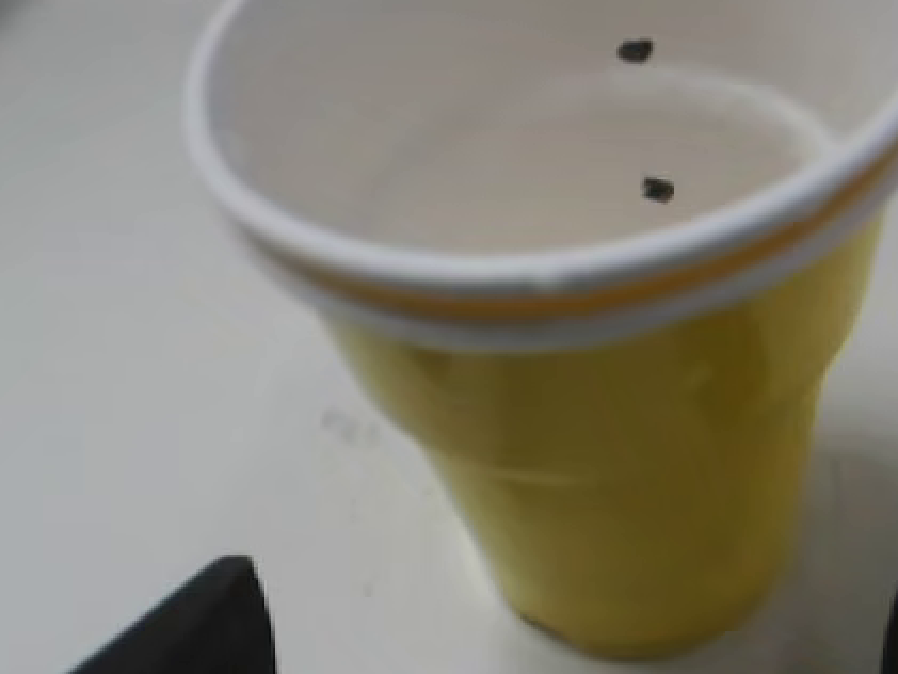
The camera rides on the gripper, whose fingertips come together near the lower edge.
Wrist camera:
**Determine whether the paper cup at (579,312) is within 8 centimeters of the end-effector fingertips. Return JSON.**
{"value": true}

